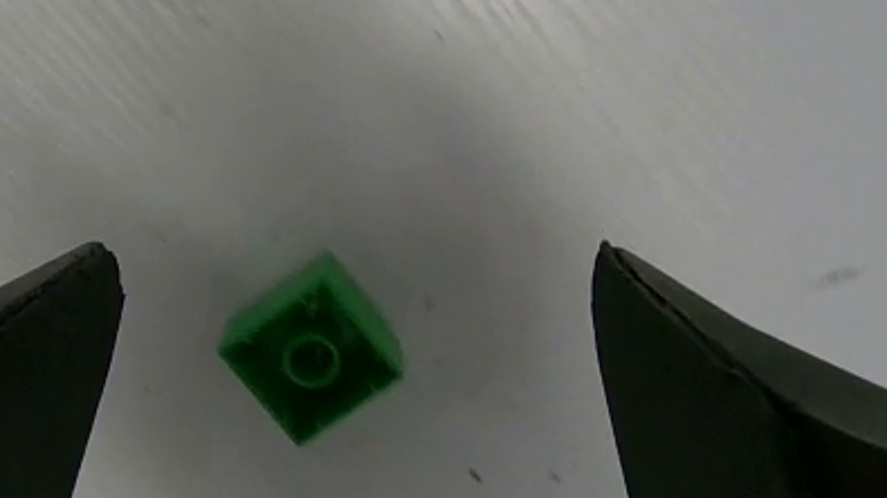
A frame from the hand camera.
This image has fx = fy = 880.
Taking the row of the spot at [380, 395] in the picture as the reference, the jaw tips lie above it.
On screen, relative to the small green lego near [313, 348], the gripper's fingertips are higher.
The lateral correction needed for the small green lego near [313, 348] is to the left.
